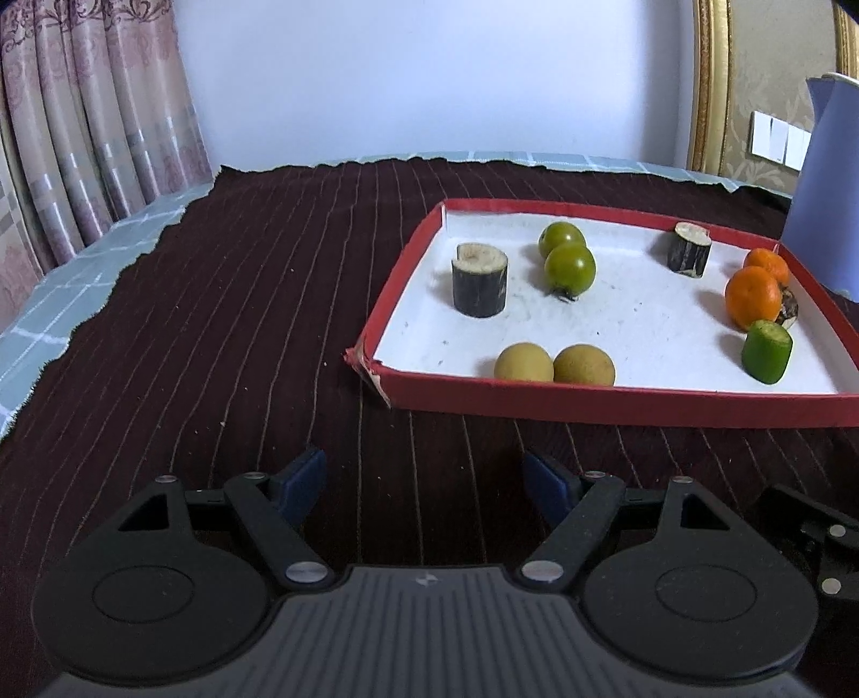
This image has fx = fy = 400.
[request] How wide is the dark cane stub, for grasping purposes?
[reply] approx. 1.2 in
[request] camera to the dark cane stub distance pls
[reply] approx. 8.7 in
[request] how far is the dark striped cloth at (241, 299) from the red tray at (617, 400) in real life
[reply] approx. 10.4 in
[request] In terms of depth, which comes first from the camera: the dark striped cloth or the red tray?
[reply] the red tray
